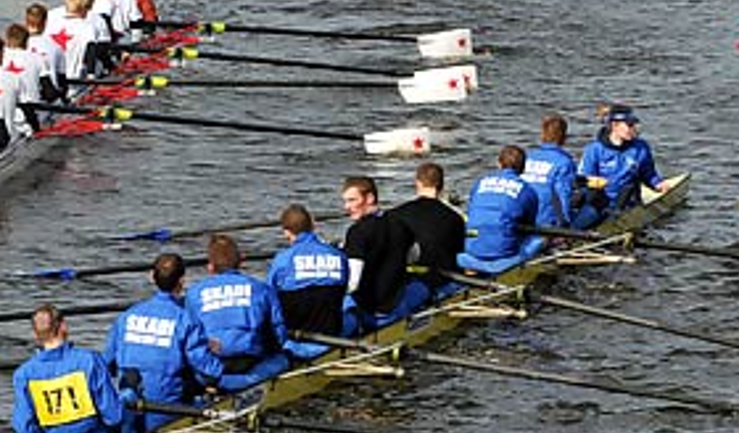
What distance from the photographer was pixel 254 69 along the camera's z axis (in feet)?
140

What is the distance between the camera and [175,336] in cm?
2363

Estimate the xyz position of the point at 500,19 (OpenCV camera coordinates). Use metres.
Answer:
(2.35, -3.54, 46.80)

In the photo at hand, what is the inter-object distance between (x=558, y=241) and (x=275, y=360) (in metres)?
6.02

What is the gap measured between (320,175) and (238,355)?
11.1 metres

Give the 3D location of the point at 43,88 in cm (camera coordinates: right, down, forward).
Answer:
(-448, -176, 3574)

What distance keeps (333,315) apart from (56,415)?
394 cm

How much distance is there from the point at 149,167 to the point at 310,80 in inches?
231

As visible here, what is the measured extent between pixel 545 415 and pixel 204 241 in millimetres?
7356

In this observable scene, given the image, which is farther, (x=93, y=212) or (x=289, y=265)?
(x=93, y=212)

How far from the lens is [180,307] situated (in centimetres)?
2382

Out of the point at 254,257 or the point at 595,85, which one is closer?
the point at 254,257

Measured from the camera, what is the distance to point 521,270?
2925cm

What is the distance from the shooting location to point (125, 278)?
101 ft

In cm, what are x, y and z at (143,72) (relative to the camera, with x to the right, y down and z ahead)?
(-347, -221, 3990)

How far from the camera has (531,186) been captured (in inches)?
1163

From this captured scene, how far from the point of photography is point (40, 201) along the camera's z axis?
34.0m

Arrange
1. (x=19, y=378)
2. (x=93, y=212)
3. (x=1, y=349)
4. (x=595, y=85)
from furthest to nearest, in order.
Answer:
(x=595, y=85), (x=93, y=212), (x=1, y=349), (x=19, y=378)

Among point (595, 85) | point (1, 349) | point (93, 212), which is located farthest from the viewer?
point (595, 85)

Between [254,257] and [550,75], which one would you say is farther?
[550,75]

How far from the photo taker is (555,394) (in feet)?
87.0

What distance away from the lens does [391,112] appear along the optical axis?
39.6 meters

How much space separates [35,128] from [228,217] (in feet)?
11.0
